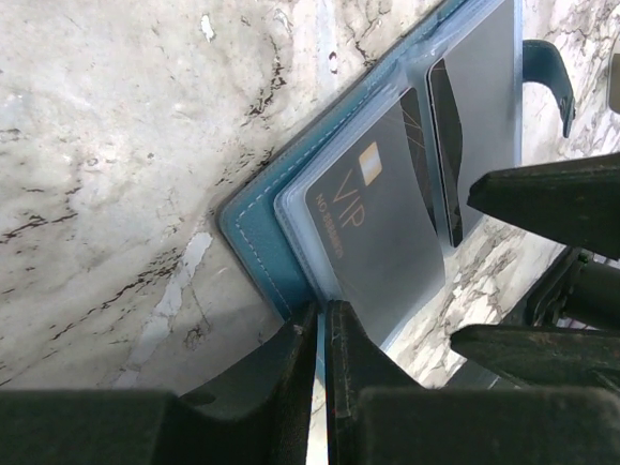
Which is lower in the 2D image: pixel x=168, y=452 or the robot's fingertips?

pixel x=168, y=452

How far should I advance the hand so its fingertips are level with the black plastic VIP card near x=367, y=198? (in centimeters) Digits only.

2.3

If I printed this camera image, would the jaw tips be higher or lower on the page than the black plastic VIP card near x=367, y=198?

lower

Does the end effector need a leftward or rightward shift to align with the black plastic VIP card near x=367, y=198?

right

